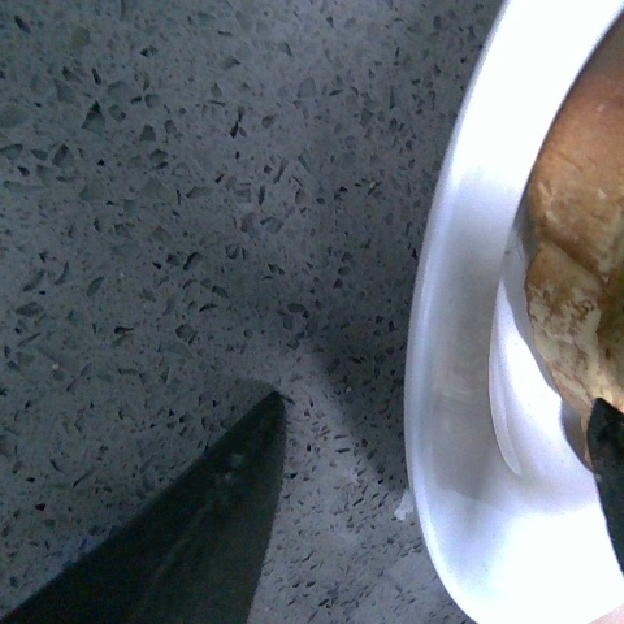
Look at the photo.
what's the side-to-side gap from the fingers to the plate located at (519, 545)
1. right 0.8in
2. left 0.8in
1
